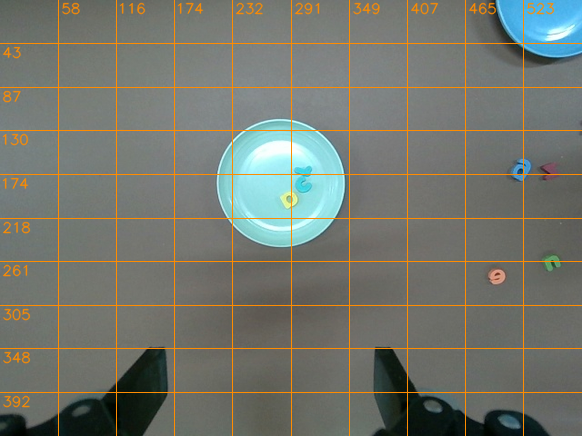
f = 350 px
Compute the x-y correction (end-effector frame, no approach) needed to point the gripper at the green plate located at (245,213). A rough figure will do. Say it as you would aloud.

seven centimetres to the left / four centimetres up

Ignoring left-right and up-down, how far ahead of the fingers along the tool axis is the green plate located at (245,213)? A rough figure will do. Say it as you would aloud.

forty-one centimetres

